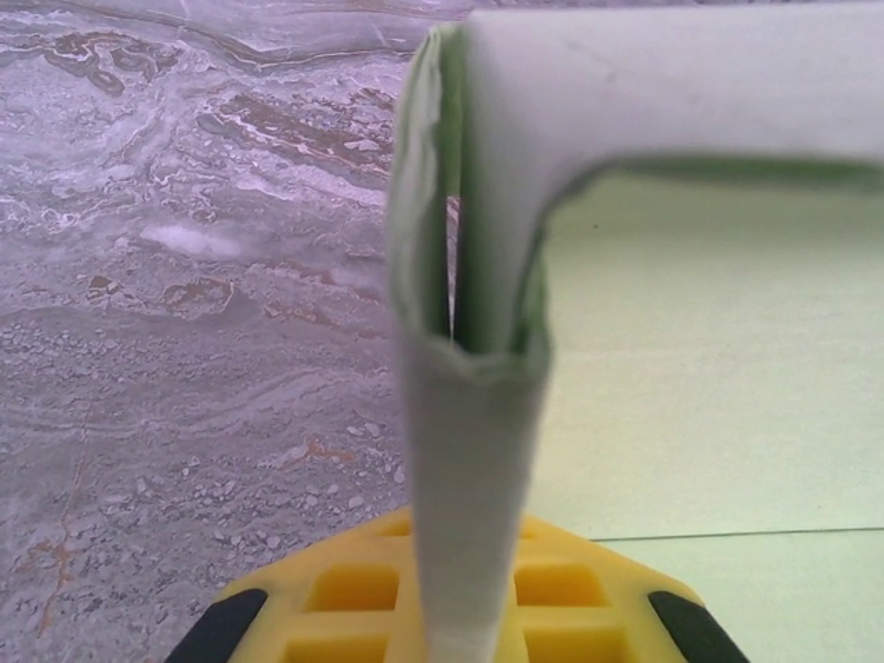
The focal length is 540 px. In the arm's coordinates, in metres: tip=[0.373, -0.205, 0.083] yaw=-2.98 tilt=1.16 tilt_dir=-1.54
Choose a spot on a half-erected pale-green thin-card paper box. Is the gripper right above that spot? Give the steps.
Half-erected pale-green thin-card paper box: pixel (655, 346)
Where the gripper would land: (385, 619)
Gap right in the image ≈ 0.015 m
Gap up in the image ≈ 0.013 m
Image right, in the arm's axes = (cos(yaw), sin(yaw)) = (cos(-2.98), sin(-2.98)) = (-0.987, -0.161)
Image up, in the arm's axes = (-sin(yaw), cos(yaw)) = (0.161, -0.987)
Move = gap right × image right + gap up × image up = 0.015 × (-0.987, -0.161) + 0.013 × (0.161, -0.987) = (-0.013, -0.015) m
Goal = tip + move = (0.373, -0.205) + (-0.013, -0.015) = (0.360, -0.220) m
Distance to move = √((-0.013)² + (-0.015)²) = 0.01985 m
Lined up (within 0.02 m)? 0.01985 < 0.02, so yes
